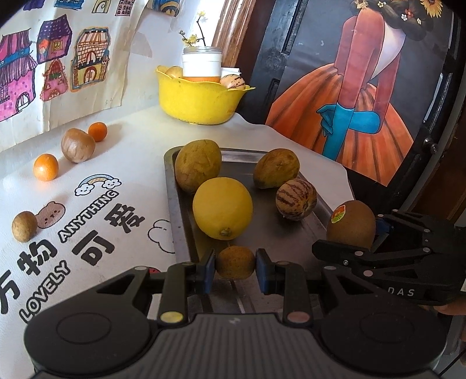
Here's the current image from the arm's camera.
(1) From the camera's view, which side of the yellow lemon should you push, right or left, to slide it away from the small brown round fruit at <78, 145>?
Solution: Left.
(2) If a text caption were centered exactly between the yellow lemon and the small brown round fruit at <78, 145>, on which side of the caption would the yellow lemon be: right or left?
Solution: Right.
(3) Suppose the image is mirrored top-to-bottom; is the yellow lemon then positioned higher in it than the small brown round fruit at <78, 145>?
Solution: Yes.
